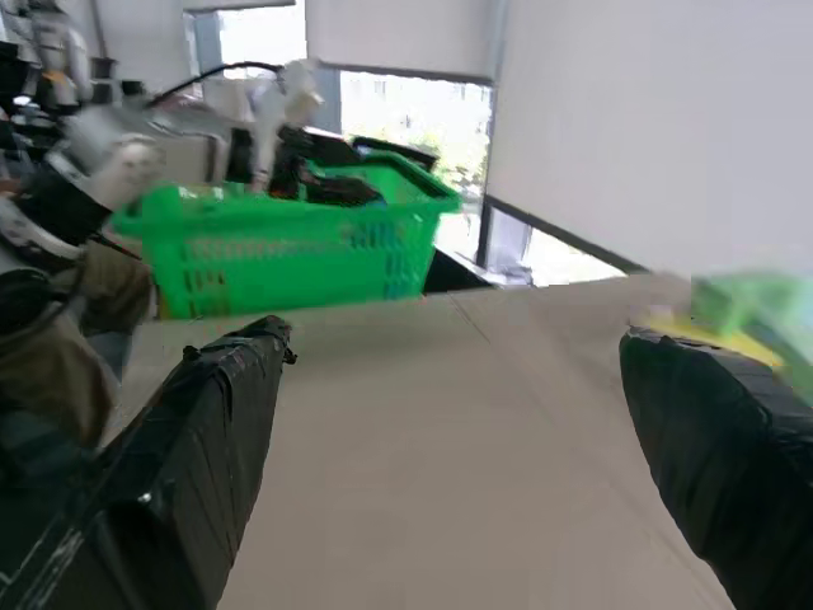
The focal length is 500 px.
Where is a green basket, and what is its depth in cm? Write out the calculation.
Pixel: (230, 250)
Edge pixels: (145, 256), (439, 219)
Size in the image = sqrt((439 - 145)^2 + (256 - 219)^2) = 296 px
Actual size ≈ 37.1 cm
Distance from the camera = focal length * actual size / size in the image = 500 * 37.1 / 296 = 62.7 cm
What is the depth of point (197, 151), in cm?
38.5
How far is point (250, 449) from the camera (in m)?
0.082
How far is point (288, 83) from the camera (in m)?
0.391
